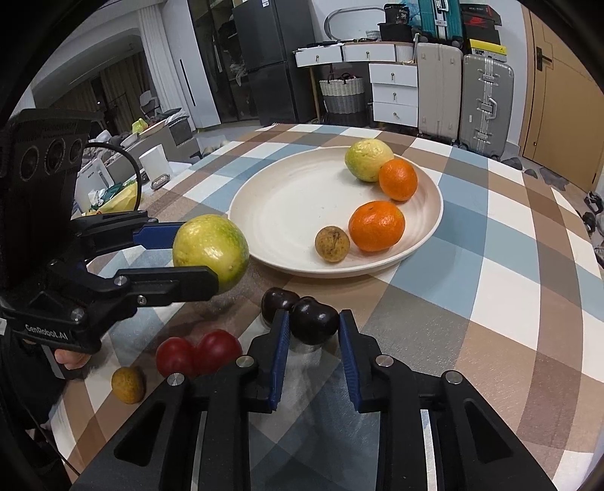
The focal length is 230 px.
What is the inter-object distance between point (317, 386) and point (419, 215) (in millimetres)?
164

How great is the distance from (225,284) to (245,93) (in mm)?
2713

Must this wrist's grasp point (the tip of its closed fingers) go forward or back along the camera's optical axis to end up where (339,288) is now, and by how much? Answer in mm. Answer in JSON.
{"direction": "forward", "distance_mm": 34}

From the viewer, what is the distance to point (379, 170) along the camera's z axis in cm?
21.5

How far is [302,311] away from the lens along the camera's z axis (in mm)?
119

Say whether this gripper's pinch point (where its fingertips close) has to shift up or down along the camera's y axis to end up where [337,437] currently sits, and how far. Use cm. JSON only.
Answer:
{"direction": "down", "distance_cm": 5.8}

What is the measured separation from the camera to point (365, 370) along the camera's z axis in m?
0.076

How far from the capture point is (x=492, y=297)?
133mm

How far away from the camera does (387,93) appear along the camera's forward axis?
132.2 centimetres

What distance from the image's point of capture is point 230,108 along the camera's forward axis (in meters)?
2.246

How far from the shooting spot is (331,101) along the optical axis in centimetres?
157.7

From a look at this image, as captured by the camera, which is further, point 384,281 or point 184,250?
point 384,281

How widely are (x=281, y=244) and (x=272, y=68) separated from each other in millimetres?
2148

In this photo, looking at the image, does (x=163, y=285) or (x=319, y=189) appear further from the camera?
(x=319, y=189)

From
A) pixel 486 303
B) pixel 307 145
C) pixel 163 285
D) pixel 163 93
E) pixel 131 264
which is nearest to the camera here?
pixel 163 285

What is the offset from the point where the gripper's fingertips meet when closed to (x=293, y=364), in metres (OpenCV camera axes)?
(-0.013, 0.026, 0.002)

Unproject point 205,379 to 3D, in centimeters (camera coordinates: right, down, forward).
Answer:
(-4.0, 4.4, 7.1)

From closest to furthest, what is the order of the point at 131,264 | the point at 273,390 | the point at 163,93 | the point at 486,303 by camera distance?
the point at 273,390 < the point at 486,303 < the point at 131,264 < the point at 163,93

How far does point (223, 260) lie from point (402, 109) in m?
1.815

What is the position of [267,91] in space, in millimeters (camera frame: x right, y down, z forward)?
(-421, -1585, 1715)

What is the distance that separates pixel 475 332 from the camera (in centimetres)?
12.0

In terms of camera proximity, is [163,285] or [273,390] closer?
[273,390]

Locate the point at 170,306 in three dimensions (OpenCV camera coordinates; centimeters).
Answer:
(-12.5, 4.0, 17.3)

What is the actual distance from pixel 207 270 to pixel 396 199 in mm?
177

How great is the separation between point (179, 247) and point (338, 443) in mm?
136

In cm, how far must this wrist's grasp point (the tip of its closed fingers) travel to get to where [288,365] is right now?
3.1

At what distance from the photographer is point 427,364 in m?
0.116
